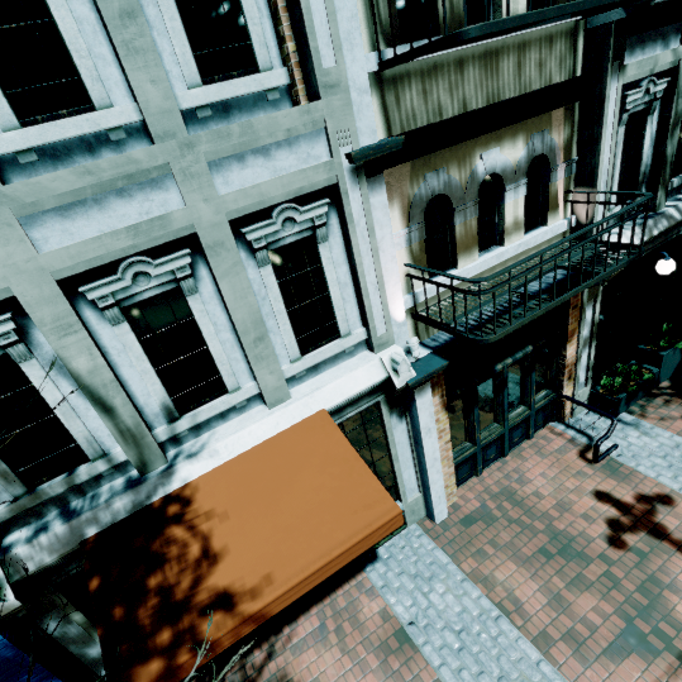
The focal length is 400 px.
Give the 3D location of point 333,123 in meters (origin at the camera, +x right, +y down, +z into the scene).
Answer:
(-0.08, -2.21, 4.27)

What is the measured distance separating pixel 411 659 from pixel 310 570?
10.3 ft

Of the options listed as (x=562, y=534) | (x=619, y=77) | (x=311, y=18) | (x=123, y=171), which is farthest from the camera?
(x=562, y=534)

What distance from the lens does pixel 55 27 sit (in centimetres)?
339

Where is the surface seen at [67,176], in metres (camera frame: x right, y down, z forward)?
(-2.22, -1.32, 3.30)

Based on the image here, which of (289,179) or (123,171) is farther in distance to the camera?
(289,179)

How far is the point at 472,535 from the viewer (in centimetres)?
690

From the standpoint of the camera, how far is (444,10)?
11.8 ft

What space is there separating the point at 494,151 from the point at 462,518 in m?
5.99

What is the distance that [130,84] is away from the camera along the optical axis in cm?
359

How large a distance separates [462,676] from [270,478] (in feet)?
12.6

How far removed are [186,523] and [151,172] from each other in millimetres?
3460

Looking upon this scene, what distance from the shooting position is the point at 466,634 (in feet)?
18.4

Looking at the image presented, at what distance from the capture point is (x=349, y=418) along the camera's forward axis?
18.9 ft

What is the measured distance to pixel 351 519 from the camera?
413 centimetres

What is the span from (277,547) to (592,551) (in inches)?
208

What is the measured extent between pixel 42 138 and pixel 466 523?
782 cm

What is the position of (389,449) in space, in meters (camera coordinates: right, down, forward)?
(0.76, 1.75, 6.37)

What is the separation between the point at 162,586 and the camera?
3.74 meters

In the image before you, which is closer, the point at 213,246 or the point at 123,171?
the point at 123,171

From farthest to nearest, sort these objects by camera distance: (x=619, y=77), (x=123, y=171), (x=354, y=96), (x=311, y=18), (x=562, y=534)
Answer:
(x=562, y=534)
(x=619, y=77)
(x=354, y=96)
(x=311, y=18)
(x=123, y=171)

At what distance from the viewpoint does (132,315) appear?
4.03m

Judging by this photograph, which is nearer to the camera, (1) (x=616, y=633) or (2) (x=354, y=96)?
(2) (x=354, y=96)
